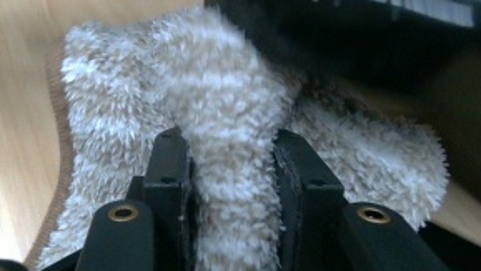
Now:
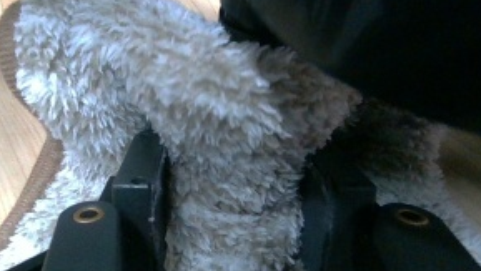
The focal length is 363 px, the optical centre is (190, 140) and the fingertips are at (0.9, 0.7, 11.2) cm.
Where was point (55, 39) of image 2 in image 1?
[97, 43]
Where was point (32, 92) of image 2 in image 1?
[73, 72]
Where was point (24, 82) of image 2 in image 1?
[68, 66]
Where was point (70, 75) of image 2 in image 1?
[107, 63]
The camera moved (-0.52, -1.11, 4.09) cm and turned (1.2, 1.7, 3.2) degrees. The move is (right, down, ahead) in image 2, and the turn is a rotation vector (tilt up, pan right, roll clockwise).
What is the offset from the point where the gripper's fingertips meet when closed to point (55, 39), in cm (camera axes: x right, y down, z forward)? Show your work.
Same point in image 1: (97, 43)
Lens distortion: small
With the camera's turn undone = (97, 43) rotated by (-1.2, -1.7, -3.2) degrees = (81, 56)
Shift in x = 81 − 55 = 26 px
Pixels from centre = 81 − 190 = -109 px
Depth = (focal length × move right − pixels from centre × move ahead) / shift = (363 × (-0.52) − (-109) × 4.09) / 26 = (-188.76 − (-445.81)) / 26 = 257.05 / 26 = 9.9 cm
Right of the camera = (x − centre x) × depth / focal length = (55 − 190) × 9.9 / 363 = -3.7 cm
Down from the camera = (y − centre y) × depth / focal length = (39 − 140) × 9.9 / 363 = -2.8 cm
From the fingertips = (right, down, depth) − fingertips = (-3.7, -2.8, 9.9) − (0.9, 0.7, 11.2) = (-4.6, -3.5, -1.3) cm
Between the fingers? no
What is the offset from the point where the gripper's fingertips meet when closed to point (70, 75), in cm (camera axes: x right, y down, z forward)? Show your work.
Same point in image 1: (107, 63)
Lens distortion: small
With the camera's turn undone = (107, 63) rotated by (-1.2, -1.7, -3.2) degrees = (92, 75)
Shift in x = 92 − 70 = 22 px
Pixels from centre = 92 − 190 = -98 px
Depth = (focal length × move right − pixels from centre × move ahead) / shift = (363 × (-0.52) − (-98) × 4.09) / 22 = (-188.76 − (-400.82)) / 22 = 212.06 / 22 = 9.6 cm
Right of the camera = (x − centre x) × depth / focal length = (70 − 190) × 9.6 / 363 = -3.2 cm
Down from the camera = (y − centre y) × depth / focal length = (75 − 140) × 9.6 / 363 = -1.7 cm
From the fingertips = (right, down, depth) − fingertips = (-3.2, -1.7, 9.6) − (0.9, 0.7, 11.2) = (-4.1, -2.4, -1.6) cm
Between the fingers? no
